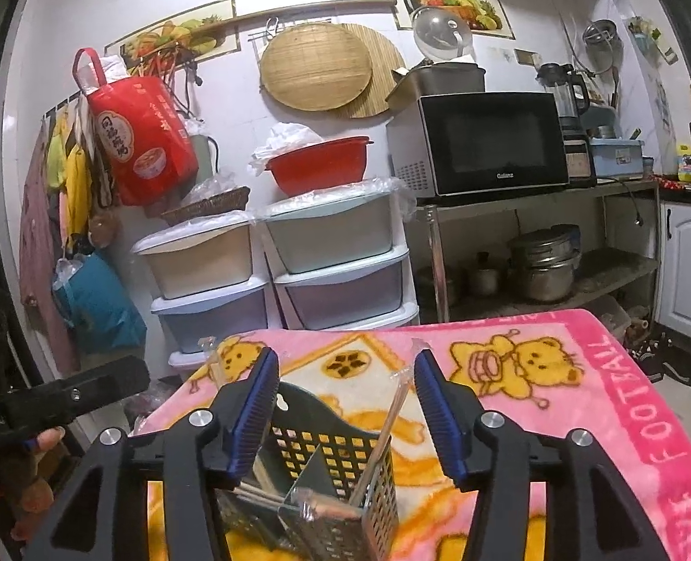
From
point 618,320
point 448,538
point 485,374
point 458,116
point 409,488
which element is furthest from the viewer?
point 618,320

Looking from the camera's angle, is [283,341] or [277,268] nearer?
[283,341]

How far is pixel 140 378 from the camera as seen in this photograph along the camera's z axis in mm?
129

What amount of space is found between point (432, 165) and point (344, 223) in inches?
10.26

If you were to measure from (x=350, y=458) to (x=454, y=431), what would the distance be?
184mm

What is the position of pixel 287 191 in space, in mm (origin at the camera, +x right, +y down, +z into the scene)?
(-152, -233, 813)

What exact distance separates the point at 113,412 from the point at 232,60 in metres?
1.509

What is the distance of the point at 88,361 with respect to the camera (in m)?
0.965

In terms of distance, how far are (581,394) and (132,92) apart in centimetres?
119.3

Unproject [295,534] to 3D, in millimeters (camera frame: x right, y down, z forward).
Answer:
(-38, 196, 187)

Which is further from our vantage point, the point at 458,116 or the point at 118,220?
the point at 118,220

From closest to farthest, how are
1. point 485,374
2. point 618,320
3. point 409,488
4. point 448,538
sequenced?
1. point 448,538
2. point 409,488
3. point 485,374
4. point 618,320

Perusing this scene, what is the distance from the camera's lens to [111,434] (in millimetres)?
66

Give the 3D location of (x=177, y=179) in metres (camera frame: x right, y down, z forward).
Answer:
(-0.495, -0.297, 0.817)

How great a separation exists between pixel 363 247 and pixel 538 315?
428mm

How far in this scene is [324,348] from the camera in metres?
0.629

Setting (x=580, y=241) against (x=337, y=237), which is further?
(x=580, y=241)

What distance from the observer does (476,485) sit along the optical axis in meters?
0.065

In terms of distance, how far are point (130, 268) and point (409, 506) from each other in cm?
116.3

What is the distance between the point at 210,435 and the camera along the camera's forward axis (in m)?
0.076

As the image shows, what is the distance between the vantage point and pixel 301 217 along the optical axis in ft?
2.288

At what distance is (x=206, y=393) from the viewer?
20.88 inches

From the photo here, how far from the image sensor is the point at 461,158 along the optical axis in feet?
2.314
